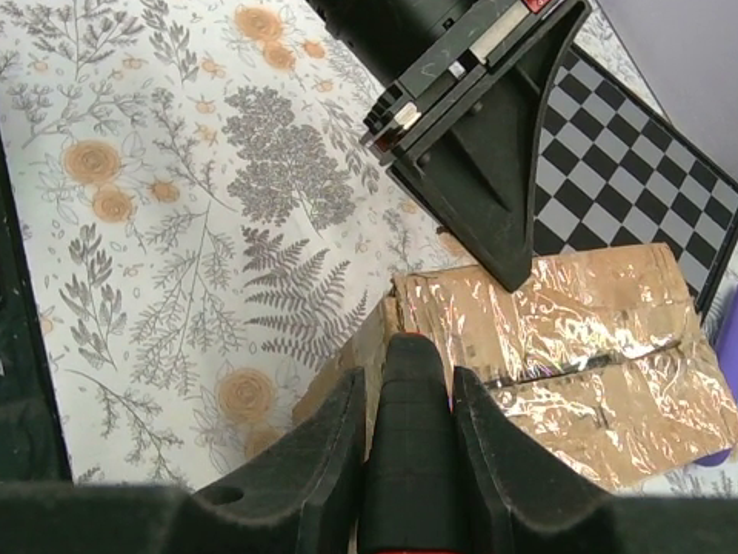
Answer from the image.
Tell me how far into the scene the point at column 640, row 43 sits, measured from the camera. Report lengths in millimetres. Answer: It's roughly 784 millimetres from the lens.
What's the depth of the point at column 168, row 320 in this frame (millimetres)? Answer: It's about 437 millimetres away.
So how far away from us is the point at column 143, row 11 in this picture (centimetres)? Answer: Roughly 55.8 centimetres from the viewpoint.
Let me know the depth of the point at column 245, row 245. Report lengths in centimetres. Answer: Its depth is about 48.2 centimetres.
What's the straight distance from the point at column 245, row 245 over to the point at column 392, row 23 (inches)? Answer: Straight line: 10.8 inches.
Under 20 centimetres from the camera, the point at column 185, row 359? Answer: nope
